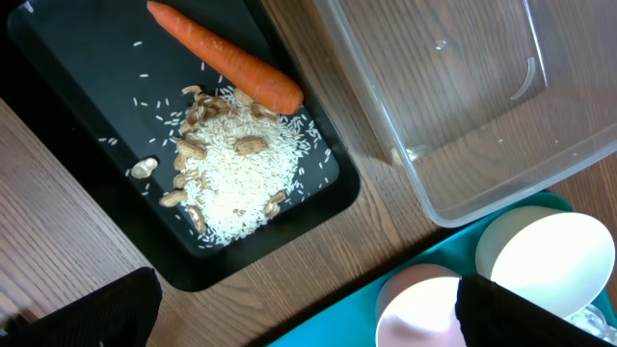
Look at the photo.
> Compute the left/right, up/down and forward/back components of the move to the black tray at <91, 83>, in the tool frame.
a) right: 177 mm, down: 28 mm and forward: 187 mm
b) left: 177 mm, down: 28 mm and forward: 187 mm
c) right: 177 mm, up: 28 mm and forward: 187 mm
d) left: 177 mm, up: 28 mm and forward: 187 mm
d
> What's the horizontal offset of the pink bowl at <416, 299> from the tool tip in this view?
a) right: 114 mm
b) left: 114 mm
a
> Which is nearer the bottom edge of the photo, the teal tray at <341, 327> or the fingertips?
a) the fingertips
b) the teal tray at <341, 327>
b
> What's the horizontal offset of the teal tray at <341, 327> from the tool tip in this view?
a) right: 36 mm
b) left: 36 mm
a
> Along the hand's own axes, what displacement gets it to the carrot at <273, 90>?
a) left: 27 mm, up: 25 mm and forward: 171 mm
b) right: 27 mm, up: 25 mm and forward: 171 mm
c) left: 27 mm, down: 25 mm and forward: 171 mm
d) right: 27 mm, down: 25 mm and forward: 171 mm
a
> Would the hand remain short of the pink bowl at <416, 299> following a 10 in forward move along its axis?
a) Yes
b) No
b
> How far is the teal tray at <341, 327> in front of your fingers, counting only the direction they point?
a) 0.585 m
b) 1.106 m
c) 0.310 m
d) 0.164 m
d
